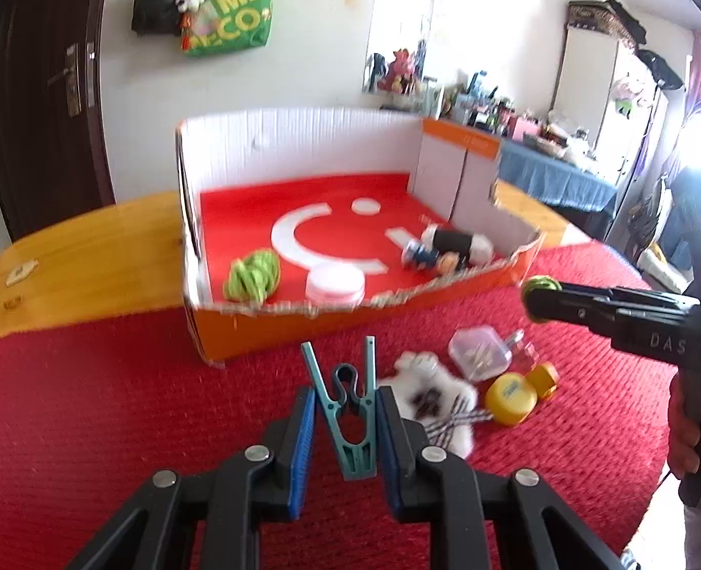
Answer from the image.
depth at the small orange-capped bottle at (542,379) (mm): 160
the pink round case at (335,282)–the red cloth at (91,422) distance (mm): 177
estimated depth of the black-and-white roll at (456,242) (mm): 259
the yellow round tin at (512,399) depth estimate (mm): 150
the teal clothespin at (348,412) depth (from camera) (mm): 113
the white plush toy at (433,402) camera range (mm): 146
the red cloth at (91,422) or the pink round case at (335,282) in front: red cloth
